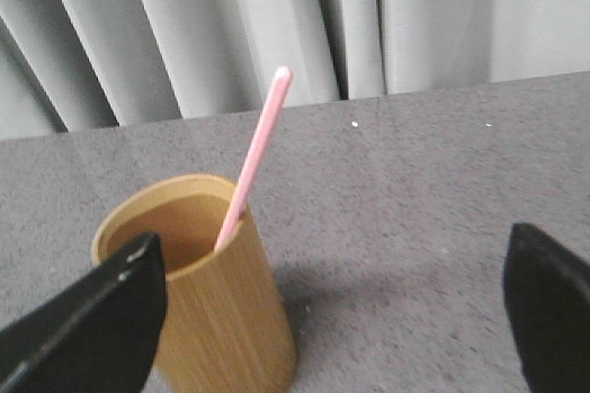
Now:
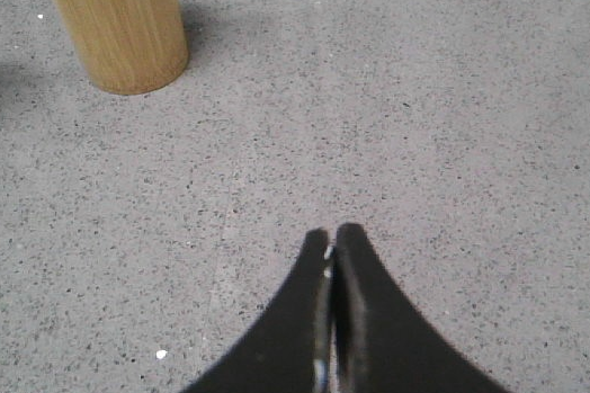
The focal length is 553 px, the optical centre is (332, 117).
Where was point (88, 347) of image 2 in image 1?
out of view
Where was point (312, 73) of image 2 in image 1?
[460, 374]
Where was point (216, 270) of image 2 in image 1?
out of view
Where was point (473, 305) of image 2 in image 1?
out of view
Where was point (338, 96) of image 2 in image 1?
out of view
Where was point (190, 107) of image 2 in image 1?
out of view
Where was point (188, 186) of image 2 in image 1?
out of view
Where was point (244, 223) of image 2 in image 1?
out of view
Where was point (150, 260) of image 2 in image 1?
out of view
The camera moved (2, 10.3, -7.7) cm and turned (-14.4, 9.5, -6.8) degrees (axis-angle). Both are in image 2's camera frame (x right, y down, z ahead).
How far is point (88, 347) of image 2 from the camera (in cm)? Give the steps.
Match in image 1: out of view, so can't triangulate
Estimated depth ≈ 29.5 cm
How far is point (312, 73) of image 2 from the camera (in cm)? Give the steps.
Match in image 1: (460, 374)
Lens distortion: small
Without the rotation = (460, 374) rotated by (14.4, -9.5, 6.8) degrees = (339, 223)
Disparity in y = 223 - 73 = 150 px
Pixels from centre = 223 - 117 = 106 px
Depth = (focal length * move down - pixels from centre * move ahead) / disparity = (553 * 10.3 - 106 * (-7.7)) / 150 = (5695.9 - (-816.2)) / 150 = 6512.1 / 150 = 43.4 cm
